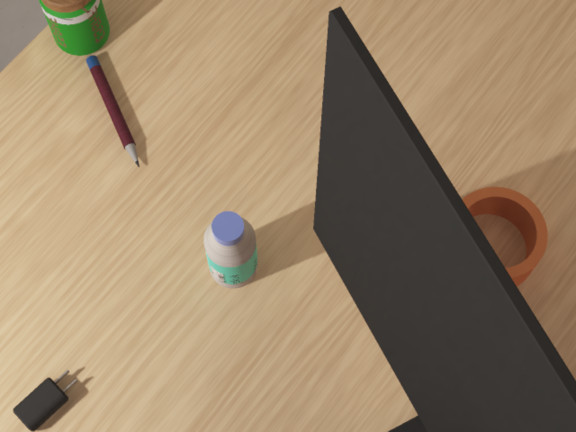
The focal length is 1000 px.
the bottle at column 231, row 250 / the marker at column 112, row 107 distance - 24.9 cm.
the charger at column 42, row 402 or point column 189, row 19 in front - The charger at column 42, row 402.
further back: the bottle at column 231, row 250 or the marker at column 112, row 107 - The marker.
estimated depth of point column 504, row 217 - 104.7 cm.
the charger at column 42, row 402–point column 529, row 26 distance - 66.8 cm.
